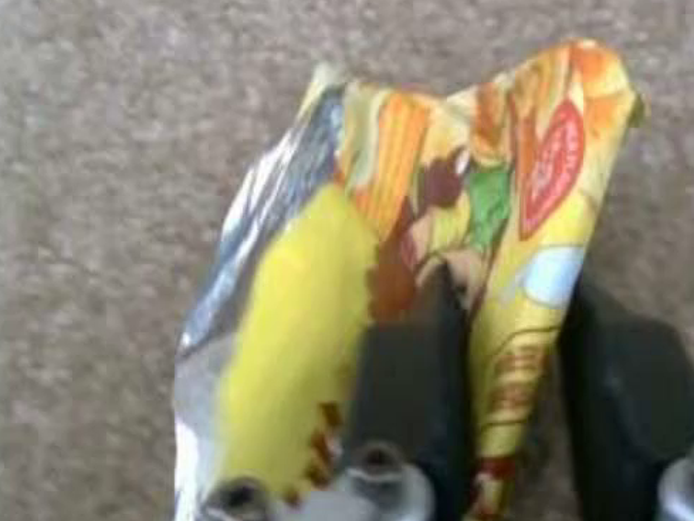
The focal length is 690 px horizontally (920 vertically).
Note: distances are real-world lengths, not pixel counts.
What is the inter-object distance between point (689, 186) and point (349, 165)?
77mm

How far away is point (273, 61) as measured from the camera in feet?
0.612

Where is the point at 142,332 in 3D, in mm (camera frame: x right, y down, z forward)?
(-45, 12, 163)

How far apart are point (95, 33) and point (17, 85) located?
23mm

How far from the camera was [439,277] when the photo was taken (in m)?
0.129

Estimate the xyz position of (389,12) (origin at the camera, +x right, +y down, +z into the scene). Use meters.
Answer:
(0.012, -0.049, 0.184)

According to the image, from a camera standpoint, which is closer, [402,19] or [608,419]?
[608,419]

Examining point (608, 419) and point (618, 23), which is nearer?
point (608, 419)

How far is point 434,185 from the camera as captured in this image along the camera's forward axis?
5.49 inches

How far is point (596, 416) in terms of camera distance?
0.099m

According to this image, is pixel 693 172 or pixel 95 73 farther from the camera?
pixel 95 73

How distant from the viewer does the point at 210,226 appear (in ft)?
0.560

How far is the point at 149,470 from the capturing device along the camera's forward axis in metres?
0.150

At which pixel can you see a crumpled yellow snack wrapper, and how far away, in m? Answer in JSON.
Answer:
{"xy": [406, 267], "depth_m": 0.138}

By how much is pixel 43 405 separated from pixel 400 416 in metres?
0.097

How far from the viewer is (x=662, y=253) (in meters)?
0.147

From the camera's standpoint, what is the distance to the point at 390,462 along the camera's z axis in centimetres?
9.0
